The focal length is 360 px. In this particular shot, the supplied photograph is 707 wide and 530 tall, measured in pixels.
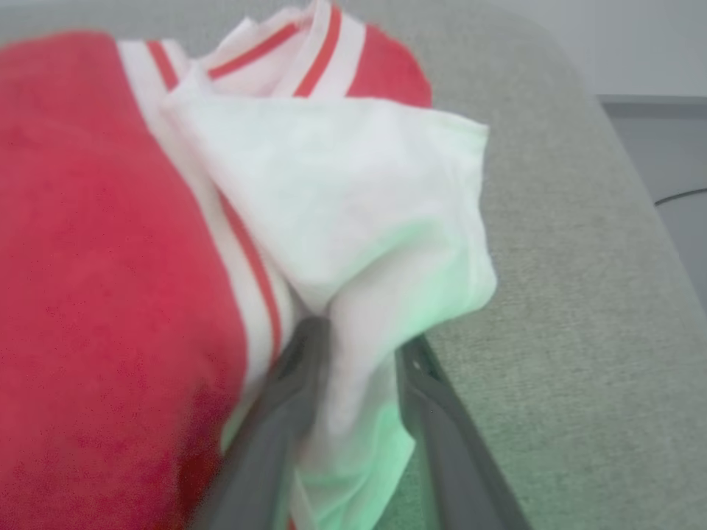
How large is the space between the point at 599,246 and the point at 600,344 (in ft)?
0.150

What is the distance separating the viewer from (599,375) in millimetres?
133

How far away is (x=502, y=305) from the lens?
139mm

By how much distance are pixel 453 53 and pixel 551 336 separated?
0.539ft

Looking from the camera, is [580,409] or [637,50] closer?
[580,409]

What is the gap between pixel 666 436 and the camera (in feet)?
0.418

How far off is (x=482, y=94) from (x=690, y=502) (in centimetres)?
19.3

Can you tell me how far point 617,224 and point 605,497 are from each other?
0.116m

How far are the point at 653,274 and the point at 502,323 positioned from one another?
83 mm

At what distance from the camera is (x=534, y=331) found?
0.449 ft

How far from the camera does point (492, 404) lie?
0.123 m

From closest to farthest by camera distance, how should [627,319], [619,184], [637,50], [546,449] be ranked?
[546,449] → [627,319] → [619,184] → [637,50]

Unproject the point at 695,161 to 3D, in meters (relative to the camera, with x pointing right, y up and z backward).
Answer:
(0.665, 0.201, -0.689)

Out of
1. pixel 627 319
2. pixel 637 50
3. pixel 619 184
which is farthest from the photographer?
pixel 637 50

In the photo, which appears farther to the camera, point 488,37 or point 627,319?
point 488,37

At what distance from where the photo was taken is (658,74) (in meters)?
0.572

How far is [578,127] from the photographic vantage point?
0.195m

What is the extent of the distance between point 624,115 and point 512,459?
0.877m

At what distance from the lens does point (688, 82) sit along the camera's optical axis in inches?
23.49

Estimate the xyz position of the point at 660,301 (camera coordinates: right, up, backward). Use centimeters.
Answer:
(13.1, -1.6, -15.4)

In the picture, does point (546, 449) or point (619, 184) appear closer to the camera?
point (546, 449)

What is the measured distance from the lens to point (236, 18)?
0.200m

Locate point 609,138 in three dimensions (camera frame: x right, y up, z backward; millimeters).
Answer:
(141, 69, -198)
